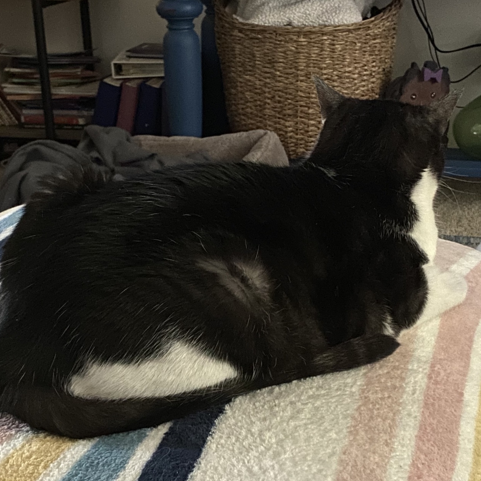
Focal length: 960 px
Work out how far the blue book at pixel [148, 108] is from the camera's viewpoint. Answer in m. Return JSON.
Answer: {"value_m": 2.55}
